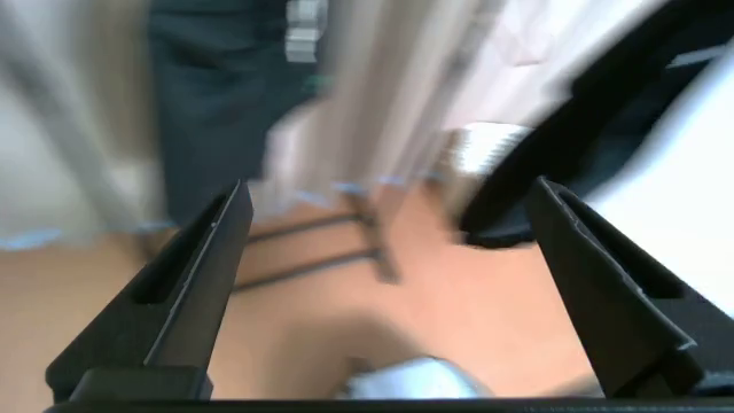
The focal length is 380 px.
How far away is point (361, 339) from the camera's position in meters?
1.239

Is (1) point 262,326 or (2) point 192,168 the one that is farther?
(1) point 262,326

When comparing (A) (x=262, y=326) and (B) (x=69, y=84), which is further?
(A) (x=262, y=326)

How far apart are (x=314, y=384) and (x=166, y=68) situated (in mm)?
1010

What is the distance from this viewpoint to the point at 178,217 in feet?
1.985

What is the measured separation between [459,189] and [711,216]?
0.838 metres

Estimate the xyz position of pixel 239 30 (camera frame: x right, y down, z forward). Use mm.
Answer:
(-142, -200, 431)

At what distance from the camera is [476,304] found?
4.580 feet

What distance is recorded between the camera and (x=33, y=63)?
0.672 metres

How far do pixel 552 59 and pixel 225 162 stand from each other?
42.66 inches

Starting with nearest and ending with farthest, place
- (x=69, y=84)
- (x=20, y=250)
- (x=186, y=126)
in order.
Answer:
1. (x=186, y=126)
2. (x=69, y=84)
3. (x=20, y=250)

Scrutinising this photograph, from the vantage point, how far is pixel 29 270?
45.07 inches

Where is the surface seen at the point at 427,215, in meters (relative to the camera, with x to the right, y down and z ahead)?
(0.265, 0.043, 1.566)

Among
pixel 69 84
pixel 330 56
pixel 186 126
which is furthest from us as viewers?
pixel 330 56

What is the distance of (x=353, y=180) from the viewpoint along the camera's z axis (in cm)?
146.9

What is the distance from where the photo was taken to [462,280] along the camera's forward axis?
1.438 metres

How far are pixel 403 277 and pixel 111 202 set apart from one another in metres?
0.974

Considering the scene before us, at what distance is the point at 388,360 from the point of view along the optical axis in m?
1.220

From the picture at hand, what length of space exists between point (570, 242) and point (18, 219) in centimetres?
135.2

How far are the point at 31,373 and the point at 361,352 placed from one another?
3.003 feet

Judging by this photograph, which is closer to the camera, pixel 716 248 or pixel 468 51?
pixel 468 51

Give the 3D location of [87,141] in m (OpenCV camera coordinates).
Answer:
(-0.647, -0.147, 0.879)

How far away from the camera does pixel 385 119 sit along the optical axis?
116.1cm
